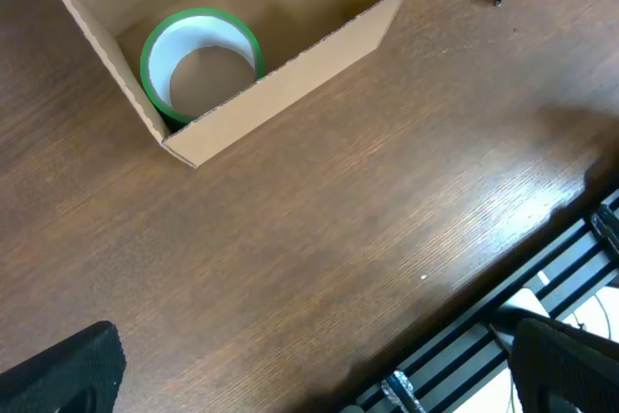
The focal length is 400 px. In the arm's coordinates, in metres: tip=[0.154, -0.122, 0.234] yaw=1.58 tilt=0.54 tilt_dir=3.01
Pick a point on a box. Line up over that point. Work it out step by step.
Box: at (316, 19)
Spot straight below the gripper: (296, 259)
Error right in the image ≈ 0.014 m
Error up in the image ≈ 0.213 m
Image right, in the arm's axes = (cos(yaw), sin(yaw)) = (cos(1.58), sin(1.58)) = (-0.009, 1.000)
Image up, in the arm's axes = (-sin(yaw), cos(yaw)) = (-1.000, -0.009)
Move = error right · image right + error up · image up = 0.014 · (-0.009, 1.000) + 0.213 · (-1.000, -0.009) = (-0.213, 0.012) m
Goal = tip + move = (0.154, -0.122) + (-0.213, 0.012) = (-0.059, -0.110) m
Length of the move = √((-0.213)² + 0.012²) = 0.213 m
Already lined up (within 0.02 m)? 0.213 ≥ 0.02, so no
